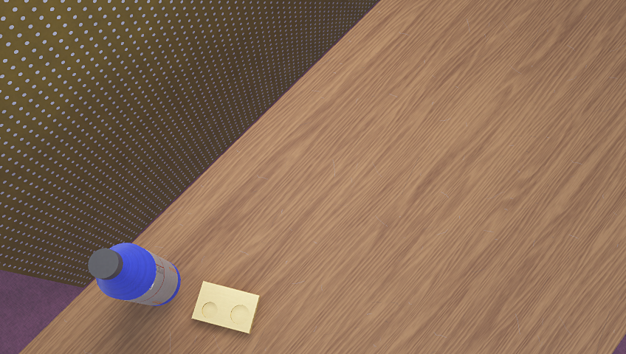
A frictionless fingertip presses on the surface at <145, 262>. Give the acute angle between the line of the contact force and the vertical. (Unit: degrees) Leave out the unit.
64
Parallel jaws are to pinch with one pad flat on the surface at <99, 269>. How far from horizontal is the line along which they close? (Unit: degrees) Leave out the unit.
90
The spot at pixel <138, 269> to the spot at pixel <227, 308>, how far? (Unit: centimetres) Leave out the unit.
15.3
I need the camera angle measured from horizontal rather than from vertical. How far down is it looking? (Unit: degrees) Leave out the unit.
72
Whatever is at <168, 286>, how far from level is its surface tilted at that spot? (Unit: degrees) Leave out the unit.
90
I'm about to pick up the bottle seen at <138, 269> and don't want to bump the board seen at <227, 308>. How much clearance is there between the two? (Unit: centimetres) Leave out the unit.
3.1
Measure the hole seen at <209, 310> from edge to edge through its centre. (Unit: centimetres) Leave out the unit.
2.0
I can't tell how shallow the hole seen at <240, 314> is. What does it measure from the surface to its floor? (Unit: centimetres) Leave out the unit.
0.4
